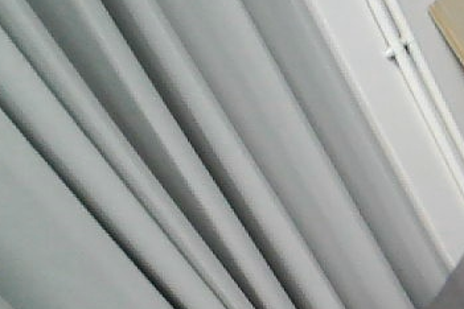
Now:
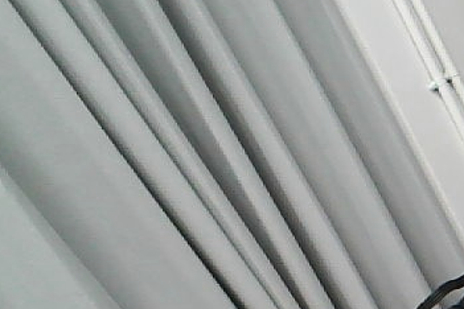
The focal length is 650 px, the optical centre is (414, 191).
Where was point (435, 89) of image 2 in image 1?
[392, 56]
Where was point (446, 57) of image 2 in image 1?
[401, 20]
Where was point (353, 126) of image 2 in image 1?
[307, 101]
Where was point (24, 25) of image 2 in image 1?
out of view
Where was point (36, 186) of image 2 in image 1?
out of view
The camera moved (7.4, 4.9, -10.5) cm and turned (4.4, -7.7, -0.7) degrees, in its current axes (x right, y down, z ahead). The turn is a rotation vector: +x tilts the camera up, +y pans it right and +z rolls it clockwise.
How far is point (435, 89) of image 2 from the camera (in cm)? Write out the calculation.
In image 1: (392, 56)
Lens distortion: small
Corrected for the turn = (392, 56) rotated by (-4.4, 7.7, 0.7) degrees = (481, 107)
Parallax in x = 481 - 435 = 46 px
Pixels from centre = 481 - 414 = 67 px
Depth = (focal length * move right - pixels from centre * move ahead) / parallax = (650 * 7.4 - 67 * (-10.5)) / 46 = (4810 - (-703.5)) / 46 = 5513.5 / 46 = 119.9 cm
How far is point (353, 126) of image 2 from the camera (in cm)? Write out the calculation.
In image 1: (307, 101)
Lens distortion: small
Corrected for the turn = (307, 101) rotated by (-4.4, 7.7, 0.7) degrees = (397, 152)
Parallax in x = 397 - 353 = 44 px
Pixels from centre = 397 - 414 = -17 px
Depth = (focal length * move right - pixels from centre * move ahead) / parallax = (650 * 7.4 - (-17) * (-10.5)) / 44 = (4810 - 178.5) / 44 = 4631.5 / 44 = 105.3 cm
